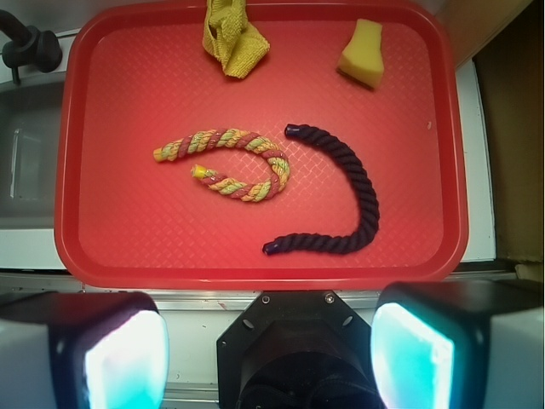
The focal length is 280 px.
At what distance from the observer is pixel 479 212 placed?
30.1 centimetres

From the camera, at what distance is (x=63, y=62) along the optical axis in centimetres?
32.1

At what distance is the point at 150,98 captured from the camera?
0.300m

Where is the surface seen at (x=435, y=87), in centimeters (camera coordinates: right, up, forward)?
(19.3, 13.3, 29.3)

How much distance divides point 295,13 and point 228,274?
289 mm

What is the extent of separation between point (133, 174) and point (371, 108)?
0.264m

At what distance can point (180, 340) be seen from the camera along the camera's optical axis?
0.977ft

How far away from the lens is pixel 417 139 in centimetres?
29.2

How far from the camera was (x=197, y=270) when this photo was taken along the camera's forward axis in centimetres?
28.7

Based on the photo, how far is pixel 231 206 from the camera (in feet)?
0.954

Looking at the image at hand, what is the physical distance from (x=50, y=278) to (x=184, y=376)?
189 millimetres

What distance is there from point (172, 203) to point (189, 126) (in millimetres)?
83

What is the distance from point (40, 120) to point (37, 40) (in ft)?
0.304

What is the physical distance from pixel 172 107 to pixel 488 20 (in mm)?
331

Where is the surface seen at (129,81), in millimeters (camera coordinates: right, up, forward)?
(-144, 141, 302)

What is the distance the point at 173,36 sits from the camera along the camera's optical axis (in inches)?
12.00

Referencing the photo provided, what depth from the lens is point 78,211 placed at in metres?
0.294

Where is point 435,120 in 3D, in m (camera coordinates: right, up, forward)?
(0.191, 0.095, 0.293)
